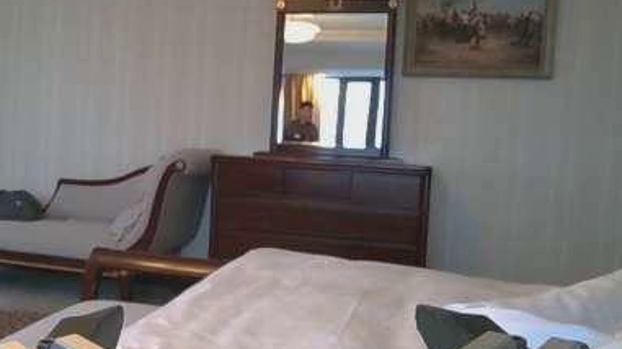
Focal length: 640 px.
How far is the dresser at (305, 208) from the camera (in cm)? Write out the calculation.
Real size ≈ 110.1 cm
Endpoints: (212, 206), (427, 211)
Apparent size = √((427 - 212)² + (211 - 206)²) = 215 px
Distance = focal length · real size / apparent size = 640 · 110.1 / 215 = 327.7 cm
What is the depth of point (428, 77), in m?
3.54
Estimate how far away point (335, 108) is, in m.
3.66
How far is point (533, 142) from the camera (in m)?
3.42
